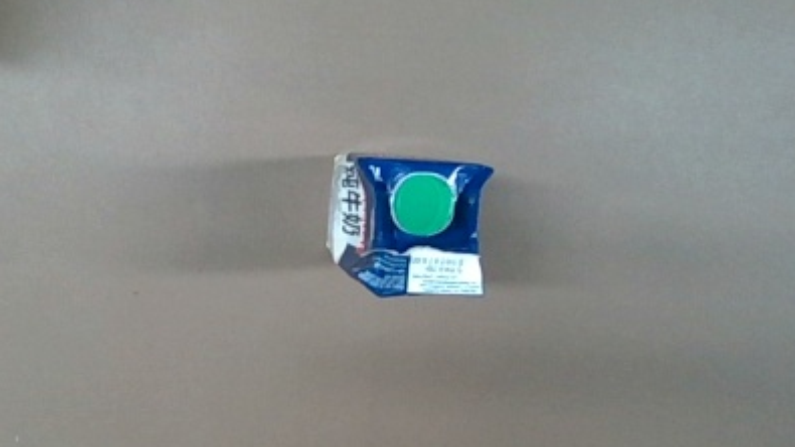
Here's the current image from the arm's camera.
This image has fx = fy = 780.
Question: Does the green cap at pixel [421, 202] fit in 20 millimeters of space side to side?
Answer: Nope

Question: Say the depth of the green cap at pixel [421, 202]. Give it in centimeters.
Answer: Roughly 39.1 centimeters.

